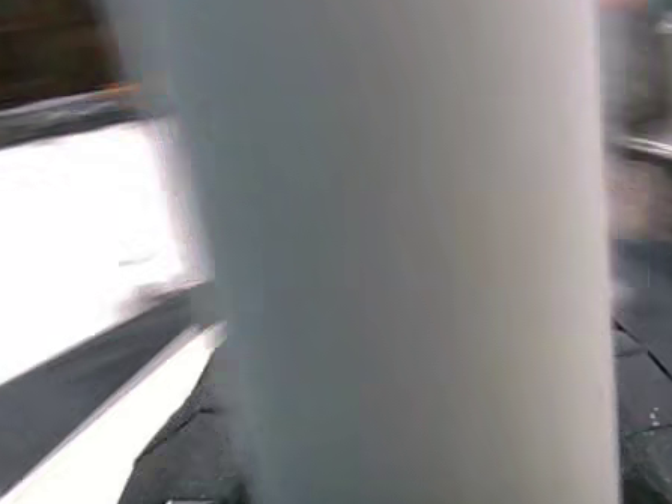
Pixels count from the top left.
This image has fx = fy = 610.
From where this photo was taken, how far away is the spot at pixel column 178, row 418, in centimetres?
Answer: 7.5 cm
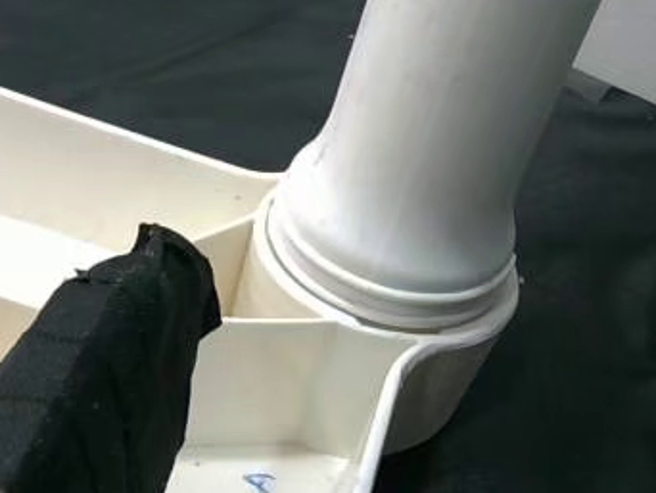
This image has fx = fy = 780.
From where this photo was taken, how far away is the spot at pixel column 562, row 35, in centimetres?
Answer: 15.3 cm
